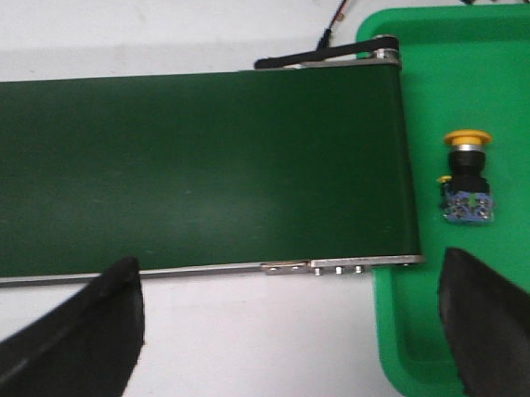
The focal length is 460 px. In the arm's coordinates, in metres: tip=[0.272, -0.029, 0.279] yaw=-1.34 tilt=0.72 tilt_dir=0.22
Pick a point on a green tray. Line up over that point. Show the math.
Green tray: pixel (500, 70)
Going straight down, the gripper lands at: (296, 320)
Offset right in the picture ≈ 0.193 m
Offset up in the picture ≈ 0.218 m
Picture right, in the arm's axes = (cos(yaw), sin(yaw)) = (cos(-1.34), sin(-1.34)) = (0.229, -0.973)
Picture up, in the arm's axes = (-sin(yaw), cos(yaw)) = (0.973, 0.229)
Move = offset right × picture right + offset up × picture up = 0.193 × (0.229, -0.973) + 0.218 × (0.973, 0.229) = (0.256, -0.138) m
Target = tip + move = (0.272, -0.029) + (0.256, -0.138) = (0.528, -0.167) m
Distance to move = √(0.256² + (-0.138)²) = 0.291 m
Lined up before the move (within 0.02 m)? 0.291 ≥ 0.02, so no
